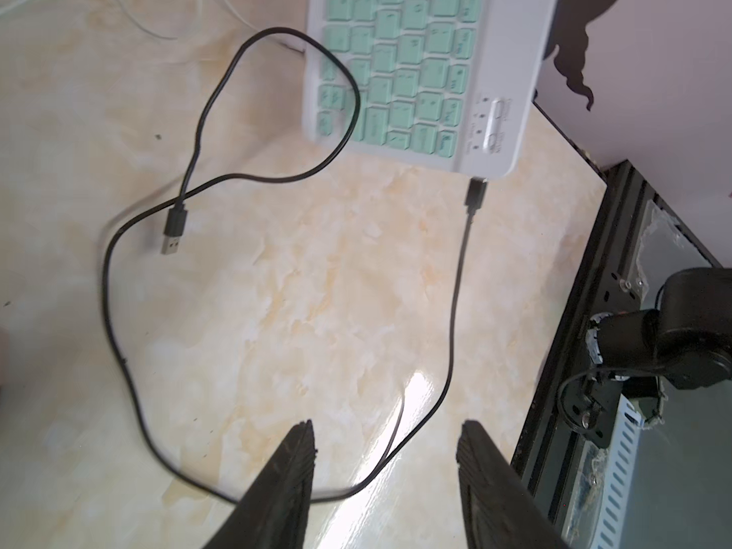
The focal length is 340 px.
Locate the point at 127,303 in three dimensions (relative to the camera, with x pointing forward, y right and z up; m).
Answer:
(0.237, -0.161, -0.018)

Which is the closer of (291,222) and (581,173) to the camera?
(291,222)

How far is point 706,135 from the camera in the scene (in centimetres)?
44.4

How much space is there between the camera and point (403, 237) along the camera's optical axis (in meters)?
0.33

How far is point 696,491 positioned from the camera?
0.39m

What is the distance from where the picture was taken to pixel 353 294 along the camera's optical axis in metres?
0.29

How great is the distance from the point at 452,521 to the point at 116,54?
1.470ft

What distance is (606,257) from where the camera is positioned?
0.43 meters

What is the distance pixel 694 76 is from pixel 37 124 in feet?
2.31

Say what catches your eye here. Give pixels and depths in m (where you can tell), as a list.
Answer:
- black cable [450,329]
- keyboard [417,69]: 0.196 m

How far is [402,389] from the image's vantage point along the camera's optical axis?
29.1cm

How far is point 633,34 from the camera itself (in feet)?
1.37

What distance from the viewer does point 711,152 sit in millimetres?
453

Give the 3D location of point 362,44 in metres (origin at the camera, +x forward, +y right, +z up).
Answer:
(0.206, -0.002, 0.137)

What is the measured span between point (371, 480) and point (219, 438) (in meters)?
0.11

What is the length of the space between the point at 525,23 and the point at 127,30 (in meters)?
0.32

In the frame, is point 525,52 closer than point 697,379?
Yes

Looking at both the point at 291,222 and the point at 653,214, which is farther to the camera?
the point at 653,214
